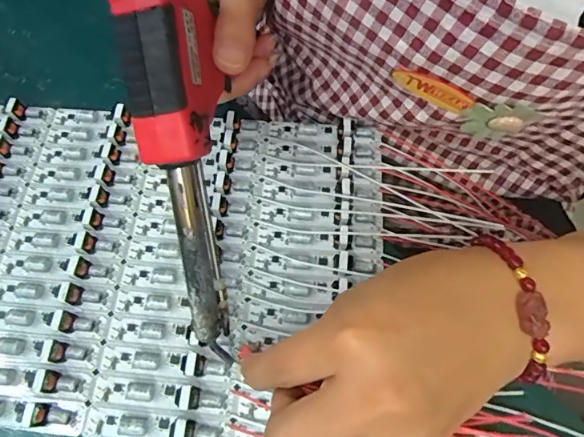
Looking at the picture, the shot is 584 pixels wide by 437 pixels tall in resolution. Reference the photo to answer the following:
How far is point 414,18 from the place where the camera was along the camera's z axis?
19.9cm

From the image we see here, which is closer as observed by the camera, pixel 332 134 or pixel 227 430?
pixel 227 430

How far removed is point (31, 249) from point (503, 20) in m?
0.275

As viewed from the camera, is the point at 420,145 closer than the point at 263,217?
No

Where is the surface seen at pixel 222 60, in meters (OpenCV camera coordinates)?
(-0.035, -0.079, 0.220)

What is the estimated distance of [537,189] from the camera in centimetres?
31.9

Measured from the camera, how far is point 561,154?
27.6 centimetres

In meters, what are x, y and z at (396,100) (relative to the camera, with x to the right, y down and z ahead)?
(0.058, -0.067, 0.257)

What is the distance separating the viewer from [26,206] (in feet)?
0.924

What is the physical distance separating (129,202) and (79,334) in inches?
3.18

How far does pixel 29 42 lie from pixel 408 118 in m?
0.292

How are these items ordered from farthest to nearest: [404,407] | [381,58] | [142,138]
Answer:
[381,58]
[142,138]
[404,407]

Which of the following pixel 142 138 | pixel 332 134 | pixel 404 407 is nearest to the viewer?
pixel 404 407

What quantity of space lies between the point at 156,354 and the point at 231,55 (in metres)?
0.162

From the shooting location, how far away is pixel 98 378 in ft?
0.817

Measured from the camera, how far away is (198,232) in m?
0.215

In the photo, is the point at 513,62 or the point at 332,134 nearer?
the point at 513,62

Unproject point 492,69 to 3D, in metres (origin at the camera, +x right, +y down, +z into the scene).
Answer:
(0.086, -0.065, 0.197)

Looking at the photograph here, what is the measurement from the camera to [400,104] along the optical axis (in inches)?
10.09

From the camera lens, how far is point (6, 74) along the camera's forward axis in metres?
0.320

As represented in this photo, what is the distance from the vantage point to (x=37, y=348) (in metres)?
0.253

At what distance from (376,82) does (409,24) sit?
5.4 cm

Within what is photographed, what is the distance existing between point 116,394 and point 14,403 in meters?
0.052
